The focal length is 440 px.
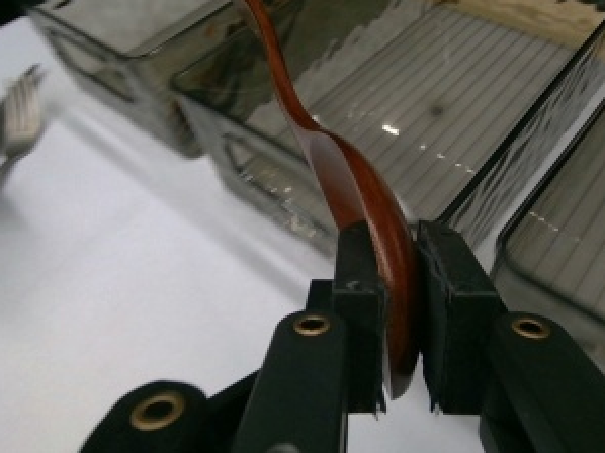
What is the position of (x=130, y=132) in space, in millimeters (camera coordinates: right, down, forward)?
(-121, -67, 326)

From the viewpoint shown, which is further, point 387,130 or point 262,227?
point 387,130

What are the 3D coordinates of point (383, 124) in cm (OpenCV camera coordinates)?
(5.4, -6.7, 28.5)

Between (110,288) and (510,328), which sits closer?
(510,328)

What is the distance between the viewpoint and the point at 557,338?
0.203ft

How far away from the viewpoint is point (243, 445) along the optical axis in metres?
0.048

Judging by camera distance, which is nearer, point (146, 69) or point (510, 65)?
point (146, 69)

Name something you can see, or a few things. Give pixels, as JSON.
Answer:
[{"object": "spoon", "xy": [349, 178]}]

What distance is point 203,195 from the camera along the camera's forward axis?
0.911ft

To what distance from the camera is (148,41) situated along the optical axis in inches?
15.38

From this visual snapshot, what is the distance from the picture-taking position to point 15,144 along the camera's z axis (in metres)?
0.334

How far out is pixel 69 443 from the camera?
0.676 ft

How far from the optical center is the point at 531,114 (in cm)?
16.8

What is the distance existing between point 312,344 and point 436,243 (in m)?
0.036

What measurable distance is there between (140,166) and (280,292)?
142 millimetres

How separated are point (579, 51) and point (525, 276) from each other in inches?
4.90

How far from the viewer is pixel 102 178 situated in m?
0.304

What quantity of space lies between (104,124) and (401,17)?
0.237 m
